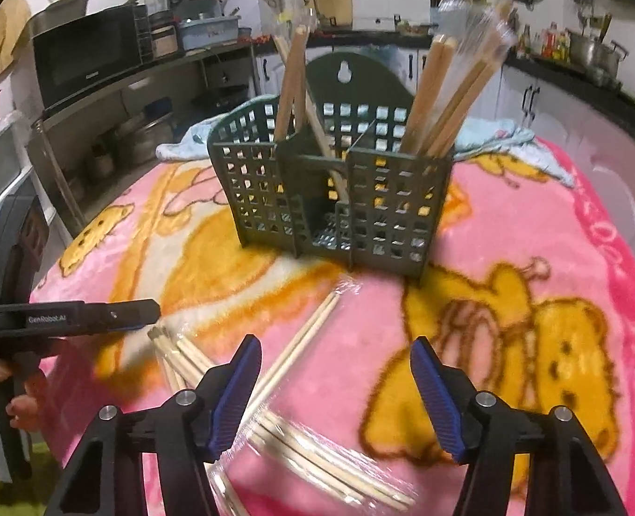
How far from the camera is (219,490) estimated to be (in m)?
0.119

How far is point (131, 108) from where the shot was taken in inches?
39.71

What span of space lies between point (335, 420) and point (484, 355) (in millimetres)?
110

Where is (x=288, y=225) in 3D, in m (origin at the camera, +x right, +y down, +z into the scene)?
(-0.023, -0.027, 0.233)

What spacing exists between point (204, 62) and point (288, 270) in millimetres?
1708

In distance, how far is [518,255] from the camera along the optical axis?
0.736 ft

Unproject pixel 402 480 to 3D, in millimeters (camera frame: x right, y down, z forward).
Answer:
(45, 123, 118)

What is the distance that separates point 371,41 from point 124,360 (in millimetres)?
1456

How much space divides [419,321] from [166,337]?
0.197 metres

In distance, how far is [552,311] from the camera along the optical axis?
0.578ft

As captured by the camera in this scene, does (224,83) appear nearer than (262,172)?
No

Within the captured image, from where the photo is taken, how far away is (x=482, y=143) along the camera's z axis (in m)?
0.378

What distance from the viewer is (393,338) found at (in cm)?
18.7

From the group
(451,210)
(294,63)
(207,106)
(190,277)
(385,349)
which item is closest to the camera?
(294,63)

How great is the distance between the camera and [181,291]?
0.239 metres

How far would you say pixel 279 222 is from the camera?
0.235 meters

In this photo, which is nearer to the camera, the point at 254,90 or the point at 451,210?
the point at 451,210

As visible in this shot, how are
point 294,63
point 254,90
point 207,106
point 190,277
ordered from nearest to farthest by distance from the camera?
point 294,63
point 190,277
point 207,106
point 254,90

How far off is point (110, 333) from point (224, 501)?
0.183 meters

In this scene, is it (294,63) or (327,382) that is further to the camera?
(327,382)

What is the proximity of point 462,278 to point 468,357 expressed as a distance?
0.239 feet

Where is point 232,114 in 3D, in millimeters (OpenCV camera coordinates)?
(-73, -122, 214)

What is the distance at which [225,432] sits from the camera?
0.232 feet
